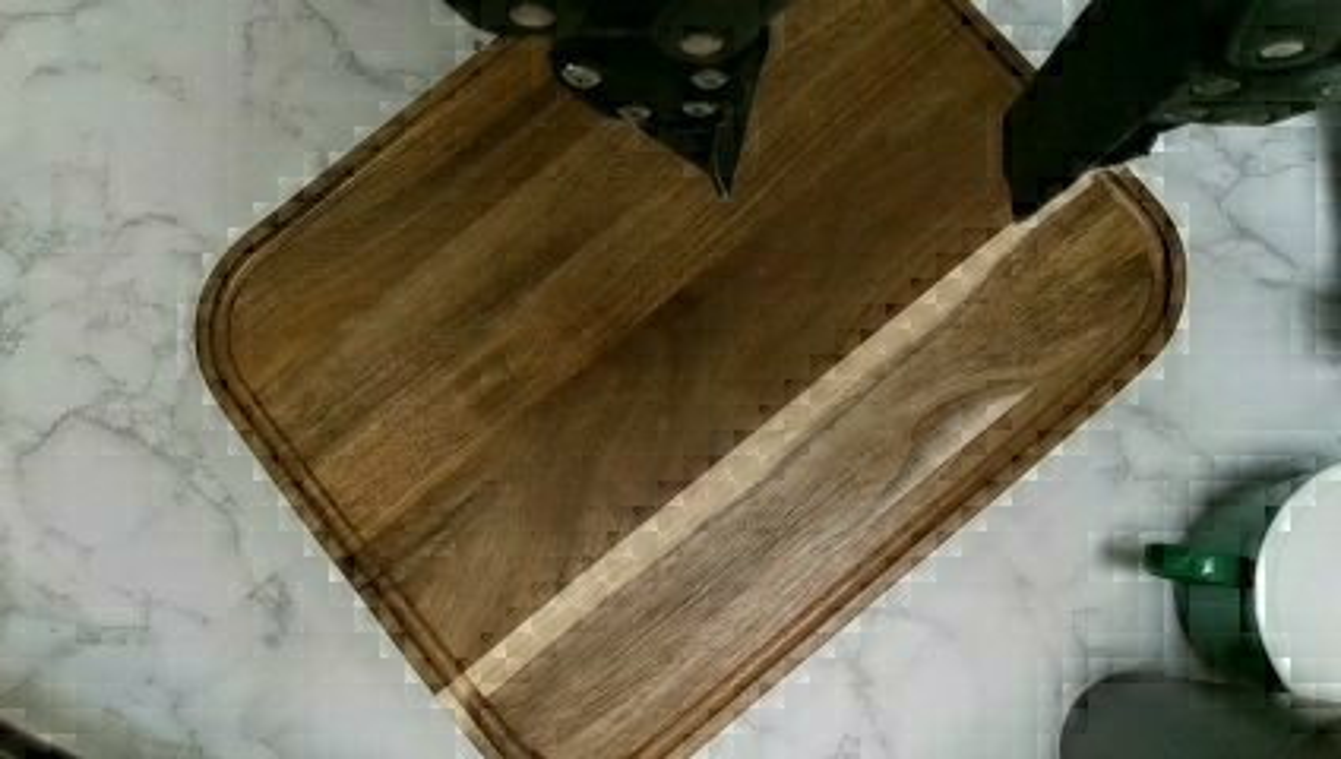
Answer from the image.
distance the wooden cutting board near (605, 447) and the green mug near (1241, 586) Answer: ~268 mm
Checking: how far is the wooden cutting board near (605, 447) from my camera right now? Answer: 442 mm from the camera.
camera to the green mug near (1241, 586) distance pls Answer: I'd say 390 mm.
